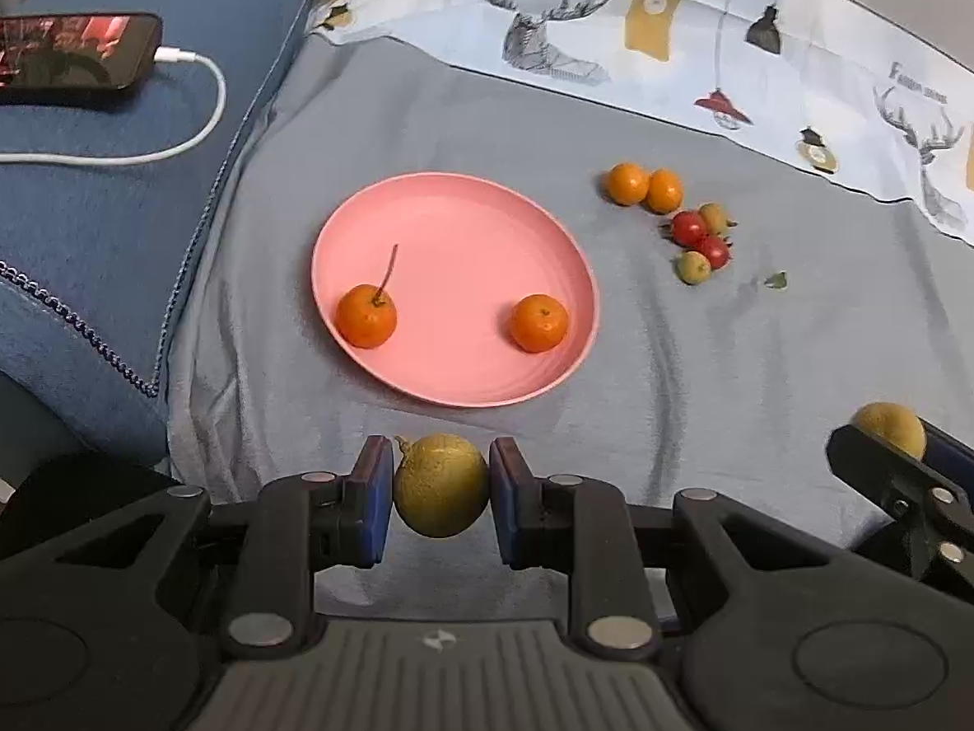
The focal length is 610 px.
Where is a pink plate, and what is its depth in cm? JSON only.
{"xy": [460, 213], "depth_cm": 47.2}
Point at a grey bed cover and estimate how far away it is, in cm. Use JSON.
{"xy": [789, 377], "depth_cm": 44.1}
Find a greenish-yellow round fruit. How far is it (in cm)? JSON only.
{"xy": [440, 496], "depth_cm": 12.7}
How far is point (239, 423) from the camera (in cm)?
33.2
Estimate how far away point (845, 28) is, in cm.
66.0
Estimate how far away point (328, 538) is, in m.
0.097
